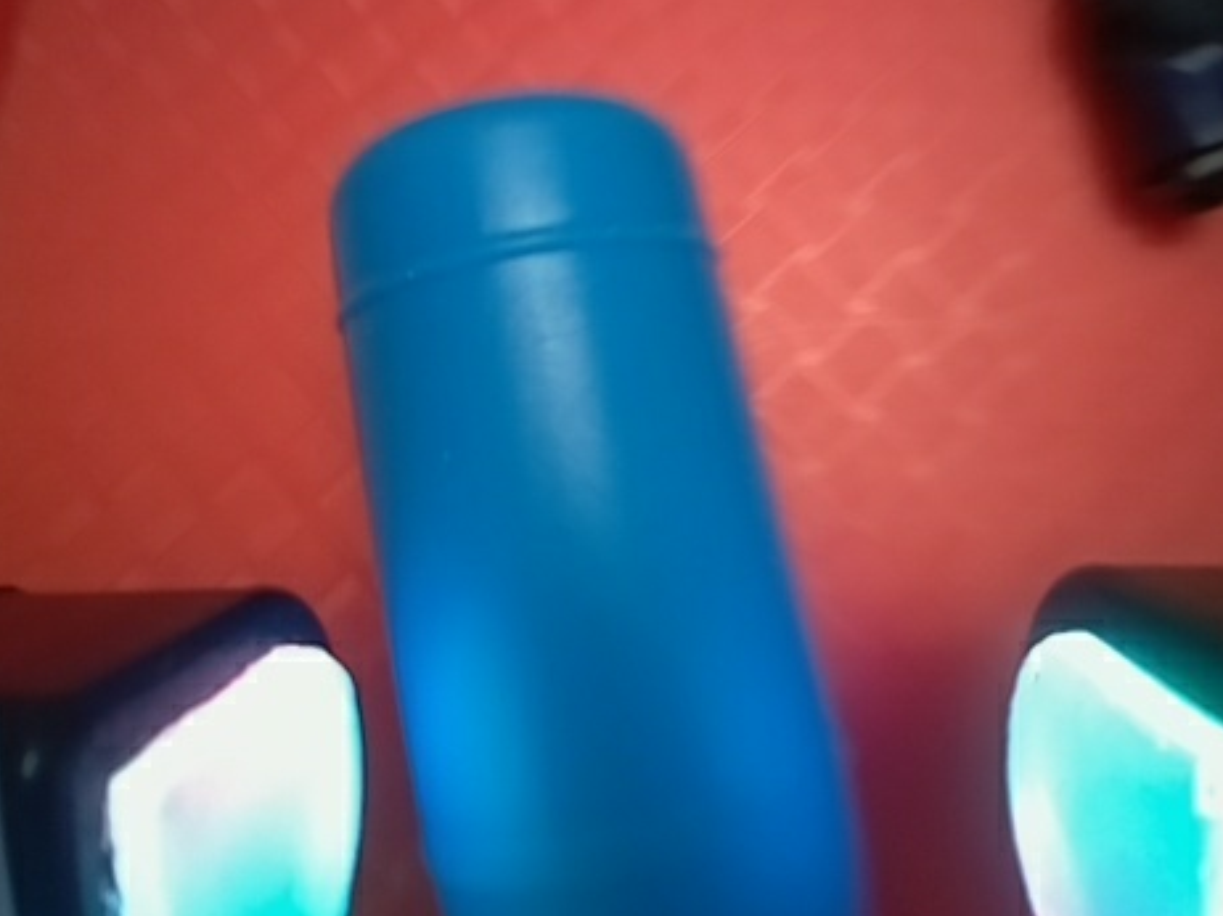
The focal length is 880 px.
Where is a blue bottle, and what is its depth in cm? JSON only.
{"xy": [628, 771], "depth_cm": 6.1}
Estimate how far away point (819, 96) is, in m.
0.106
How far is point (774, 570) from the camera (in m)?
0.071
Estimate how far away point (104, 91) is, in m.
0.105
